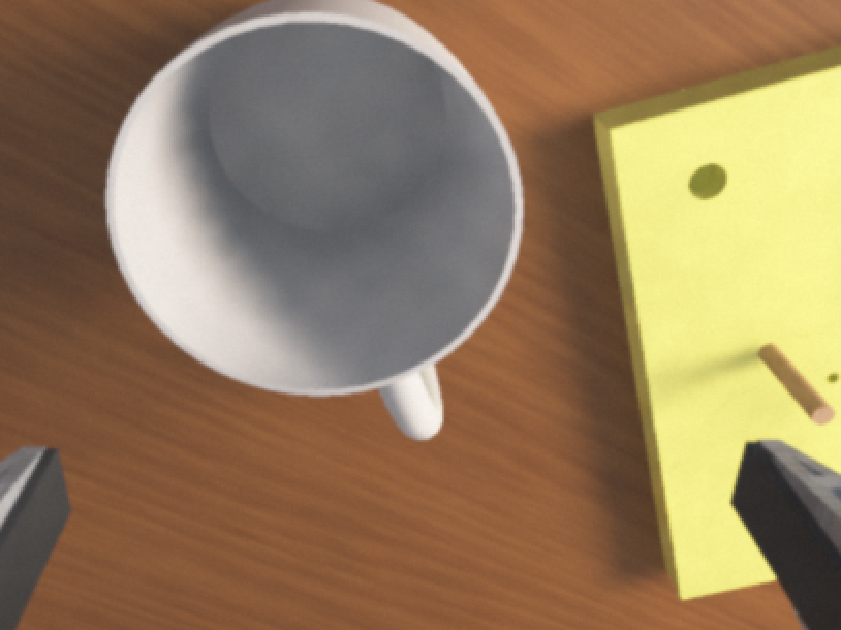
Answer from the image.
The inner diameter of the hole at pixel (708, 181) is 1 cm.
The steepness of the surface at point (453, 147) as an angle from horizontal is 81°.
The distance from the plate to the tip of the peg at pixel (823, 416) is 3 cm.
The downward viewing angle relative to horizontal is 59°.
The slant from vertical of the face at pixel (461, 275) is 3°.
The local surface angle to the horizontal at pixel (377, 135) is 0°.
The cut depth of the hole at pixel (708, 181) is 1 cm.
